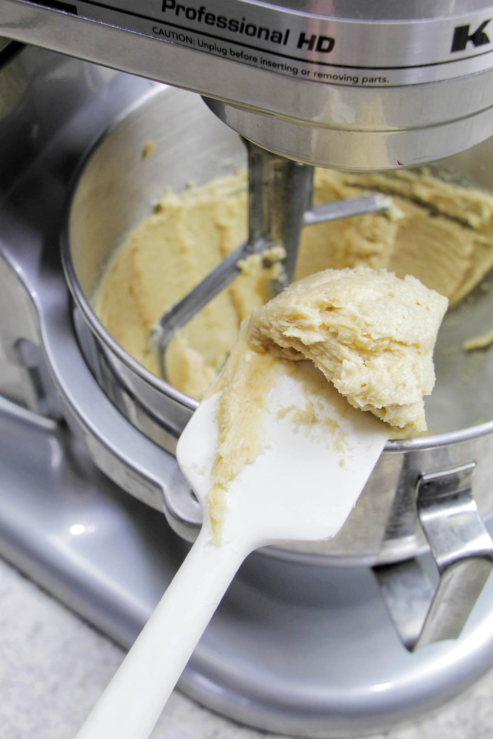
How far is the spatula blade from where the picture was taken?
=> 35.7 cm
Are the camera and the spot at pixel x=86, y=529 separated by more than 100 cm? Answer yes or no.
=> no
Let me check the distance from the spot at pixel x=404, y=326 to the spatula blade near x=290, y=462.
=> 6.4 cm
Less than 20 cm from the camera: is that where the spot at pixel x=93, y=406 is? Answer yes or no.
=> no
Depth estimate for the spot at pixel x=443, y=527, please.
=> 38.2 cm
How far away from the viewer does the spot at pixel x=404, y=326 sit?
=> 35.8 cm
